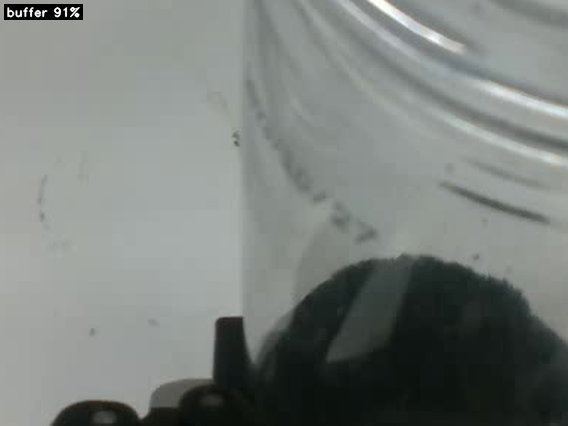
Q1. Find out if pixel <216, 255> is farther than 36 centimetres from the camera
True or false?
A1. true

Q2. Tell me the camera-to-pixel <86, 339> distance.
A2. 43.7 centimetres

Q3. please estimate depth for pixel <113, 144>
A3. 51.3 centimetres

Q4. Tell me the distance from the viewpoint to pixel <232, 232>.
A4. 46.8 centimetres

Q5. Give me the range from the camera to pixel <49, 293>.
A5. 45.4 centimetres

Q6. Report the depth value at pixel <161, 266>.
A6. 45.9 centimetres

